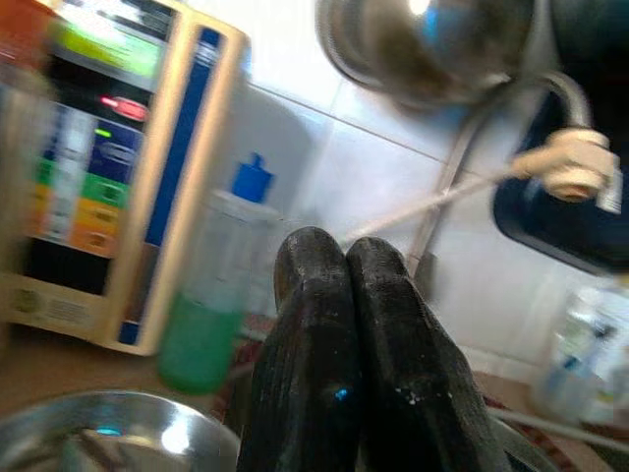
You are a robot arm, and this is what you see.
Input: Between the spot at <140, 204> and the spot at <463, 61>, what's closest to the camera?
a. the spot at <463, 61> b. the spot at <140, 204>
Output: b. the spot at <140, 204>
Input: Estimate how far from the lens the spot at <311, 93> is.
a. 231 mm b. 475 mm
Output: b. 475 mm
Input: What is the depth value of the spot at <256, 15>?
a. 266 mm b. 446 mm
Output: b. 446 mm
